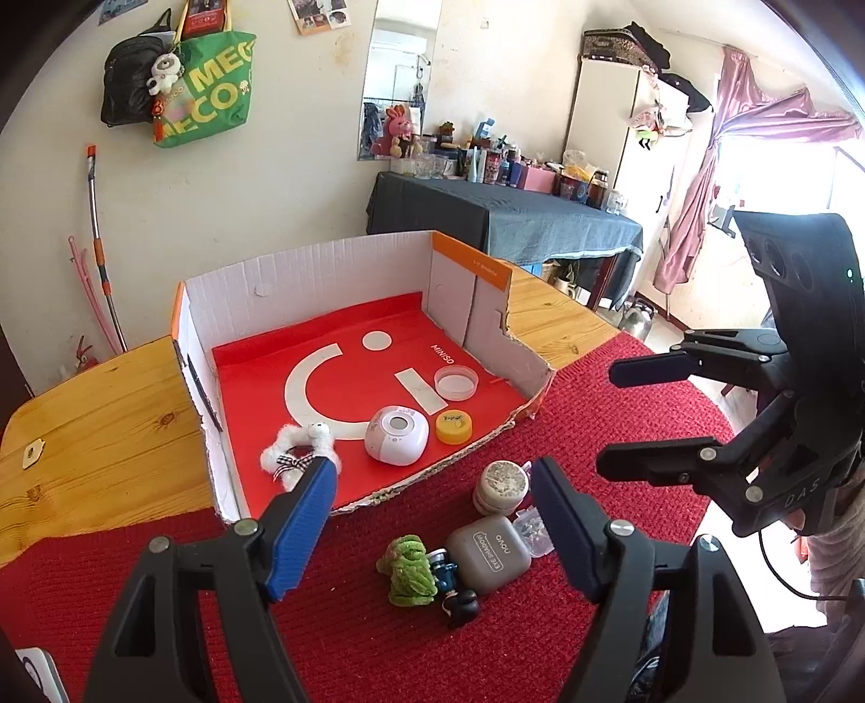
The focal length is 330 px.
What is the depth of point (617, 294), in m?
1.610
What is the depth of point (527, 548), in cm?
19.9
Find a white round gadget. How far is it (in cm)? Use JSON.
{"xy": [398, 433], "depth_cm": 23.7}
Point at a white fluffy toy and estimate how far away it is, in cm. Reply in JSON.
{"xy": [280, 462], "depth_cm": 21.4}
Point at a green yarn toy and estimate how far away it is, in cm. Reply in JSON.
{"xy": [404, 562], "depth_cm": 16.7}
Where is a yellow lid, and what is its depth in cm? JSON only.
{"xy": [452, 423], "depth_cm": 26.4}
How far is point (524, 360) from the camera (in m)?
0.302
